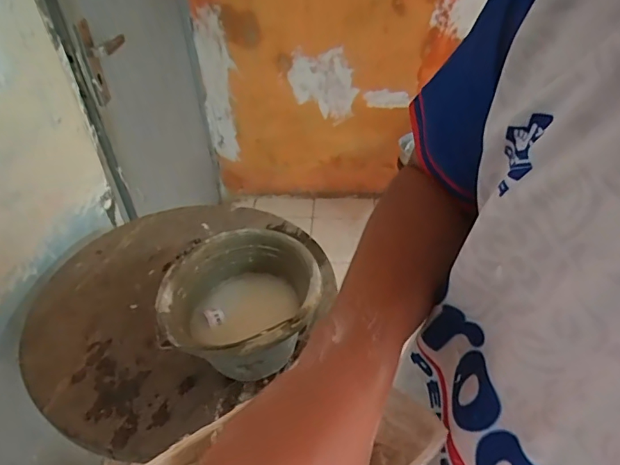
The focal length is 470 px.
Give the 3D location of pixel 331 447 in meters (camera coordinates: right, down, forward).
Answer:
(0.011, 0.113, 0.244)

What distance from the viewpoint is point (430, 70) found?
1.849 metres

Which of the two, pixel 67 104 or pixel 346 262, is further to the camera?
pixel 346 262

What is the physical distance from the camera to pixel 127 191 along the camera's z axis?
58.06 inches

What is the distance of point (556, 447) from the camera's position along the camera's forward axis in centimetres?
24.1

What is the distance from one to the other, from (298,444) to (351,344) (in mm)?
60

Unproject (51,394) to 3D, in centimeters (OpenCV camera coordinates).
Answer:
(-43.5, 27.3, 79.0)

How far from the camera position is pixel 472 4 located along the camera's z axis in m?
1.664

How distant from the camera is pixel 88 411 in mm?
754

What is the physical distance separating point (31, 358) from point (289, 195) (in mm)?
1656

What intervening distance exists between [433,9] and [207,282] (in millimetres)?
1470

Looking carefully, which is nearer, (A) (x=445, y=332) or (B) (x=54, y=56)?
(A) (x=445, y=332)

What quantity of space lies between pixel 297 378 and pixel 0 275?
91.1 centimetres

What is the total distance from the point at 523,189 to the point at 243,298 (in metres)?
0.618

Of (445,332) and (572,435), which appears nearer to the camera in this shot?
(572,435)

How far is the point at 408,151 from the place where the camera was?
5.709 feet

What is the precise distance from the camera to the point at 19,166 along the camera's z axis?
96.9 cm

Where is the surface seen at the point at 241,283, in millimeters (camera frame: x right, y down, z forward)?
(-122, 91, 836)

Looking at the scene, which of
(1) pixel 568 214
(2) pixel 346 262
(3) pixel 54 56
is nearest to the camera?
(1) pixel 568 214

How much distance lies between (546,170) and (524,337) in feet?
0.298

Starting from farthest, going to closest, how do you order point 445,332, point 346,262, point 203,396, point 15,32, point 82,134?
point 346,262 → point 82,134 → point 15,32 → point 203,396 → point 445,332

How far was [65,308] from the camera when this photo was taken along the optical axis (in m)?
0.924

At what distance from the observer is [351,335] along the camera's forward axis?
0.272 meters
